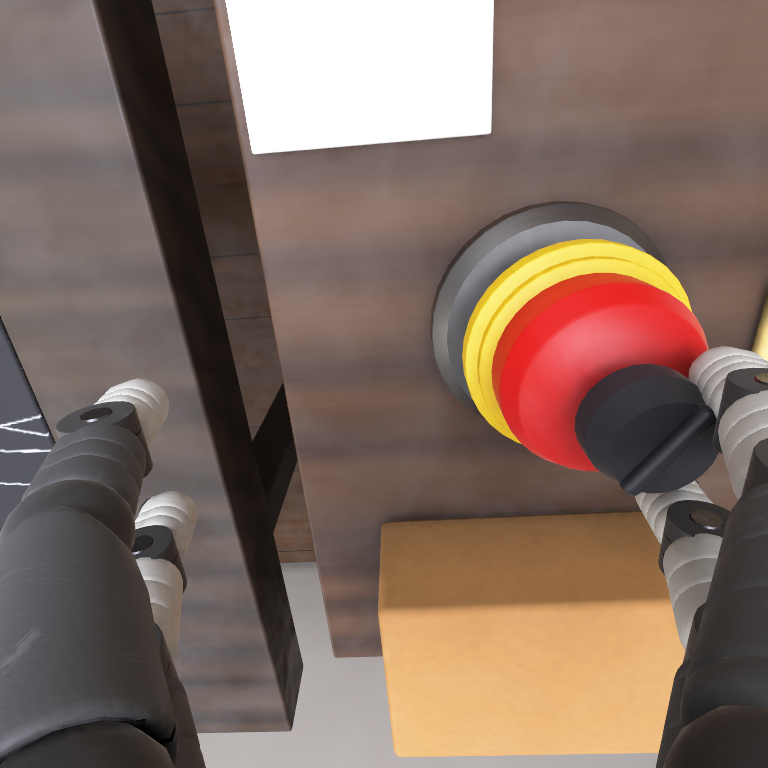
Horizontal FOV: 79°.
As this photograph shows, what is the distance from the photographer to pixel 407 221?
0.187m

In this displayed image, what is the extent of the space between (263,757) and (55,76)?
1049mm

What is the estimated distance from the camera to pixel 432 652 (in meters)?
0.207

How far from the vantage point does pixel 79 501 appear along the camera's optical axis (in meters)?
0.075

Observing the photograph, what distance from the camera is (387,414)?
0.225 metres

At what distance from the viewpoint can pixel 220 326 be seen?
0.250 metres

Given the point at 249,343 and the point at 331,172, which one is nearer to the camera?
the point at 331,172

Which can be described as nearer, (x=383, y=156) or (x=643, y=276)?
(x=643, y=276)

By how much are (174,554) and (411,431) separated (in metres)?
0.129

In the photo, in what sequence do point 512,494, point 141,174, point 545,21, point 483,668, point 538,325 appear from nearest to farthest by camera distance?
point 538,325 → point 545,21 → point 141,174 → point 483,668 → point 512,494

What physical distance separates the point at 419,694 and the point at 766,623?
21.5 cm

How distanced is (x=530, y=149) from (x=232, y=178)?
0.820m

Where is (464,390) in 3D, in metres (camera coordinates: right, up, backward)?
(0.035, -0.003, -0.203)

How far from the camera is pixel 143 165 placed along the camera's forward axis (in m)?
0.183

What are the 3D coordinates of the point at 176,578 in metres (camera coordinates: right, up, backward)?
(-0.051, -0.048, -0.115)

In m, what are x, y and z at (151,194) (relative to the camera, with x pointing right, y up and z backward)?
(-0.094, 0.077, -0.188)

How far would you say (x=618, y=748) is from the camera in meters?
0.235

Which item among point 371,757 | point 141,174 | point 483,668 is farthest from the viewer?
point 371,757

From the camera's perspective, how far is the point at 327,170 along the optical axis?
0.180m

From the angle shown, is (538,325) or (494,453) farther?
(494,453)

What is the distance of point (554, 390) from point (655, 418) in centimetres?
2.9

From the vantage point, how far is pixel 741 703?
0.134ft

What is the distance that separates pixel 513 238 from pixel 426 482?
0.128 meters
